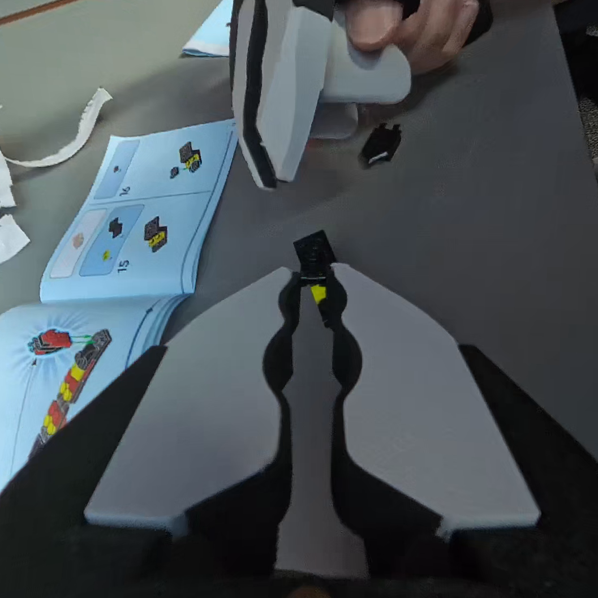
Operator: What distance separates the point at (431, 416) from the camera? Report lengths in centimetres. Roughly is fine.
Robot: Roughly 8 cm.
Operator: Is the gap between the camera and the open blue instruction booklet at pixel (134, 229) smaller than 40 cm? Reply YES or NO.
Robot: YES
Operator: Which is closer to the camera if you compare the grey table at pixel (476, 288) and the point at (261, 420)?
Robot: The point at (261, 420), by the look of it.
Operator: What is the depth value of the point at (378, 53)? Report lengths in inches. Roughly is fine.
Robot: The camera is 7 in from the point at (378, 53).
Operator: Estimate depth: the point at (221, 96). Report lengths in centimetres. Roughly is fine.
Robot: I'd say 32 cm.
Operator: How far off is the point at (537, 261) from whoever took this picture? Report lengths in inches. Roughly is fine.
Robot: Its depth is about 7 in.
